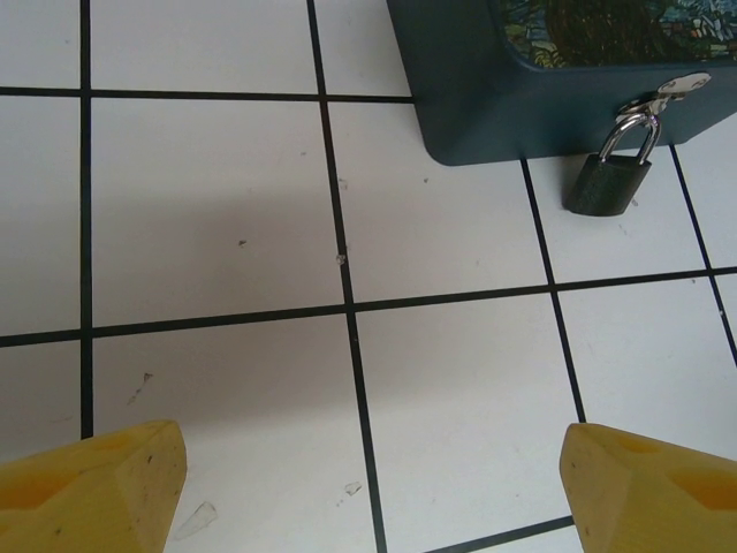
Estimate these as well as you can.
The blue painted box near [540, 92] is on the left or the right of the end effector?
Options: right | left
right
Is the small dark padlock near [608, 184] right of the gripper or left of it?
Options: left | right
right
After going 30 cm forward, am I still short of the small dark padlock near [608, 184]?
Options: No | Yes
No
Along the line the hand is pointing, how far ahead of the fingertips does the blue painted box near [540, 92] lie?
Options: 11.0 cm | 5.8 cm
11.0 cm
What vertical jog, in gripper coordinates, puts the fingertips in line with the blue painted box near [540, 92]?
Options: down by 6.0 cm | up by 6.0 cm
up by 6.0 cm
